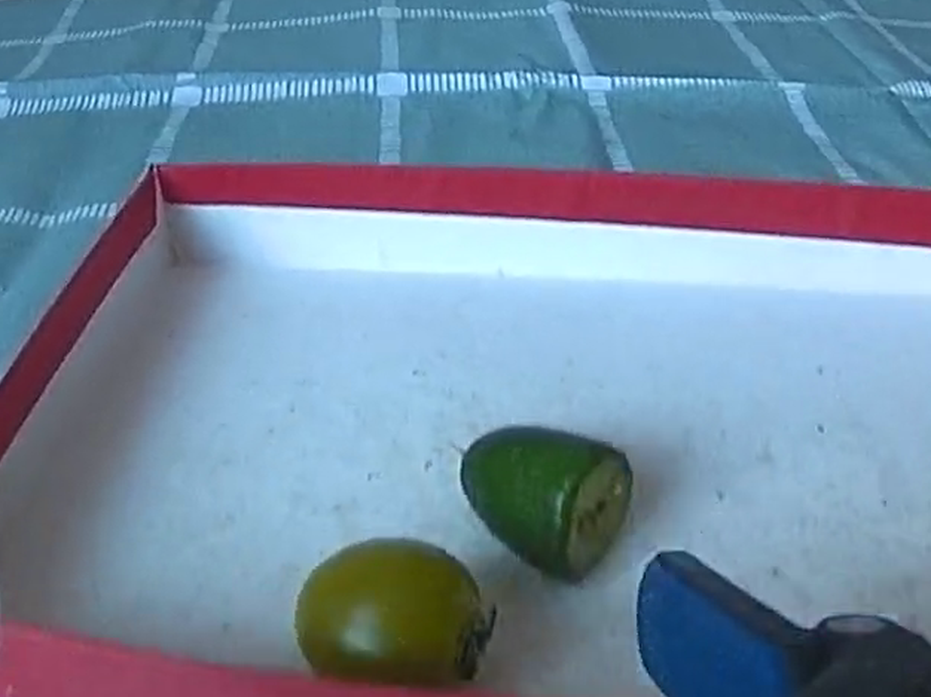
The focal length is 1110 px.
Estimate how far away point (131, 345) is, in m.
0.32
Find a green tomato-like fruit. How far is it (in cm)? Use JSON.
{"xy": [388, 611], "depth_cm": 19.1}
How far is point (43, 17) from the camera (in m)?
0.60
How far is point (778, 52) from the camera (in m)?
0.50
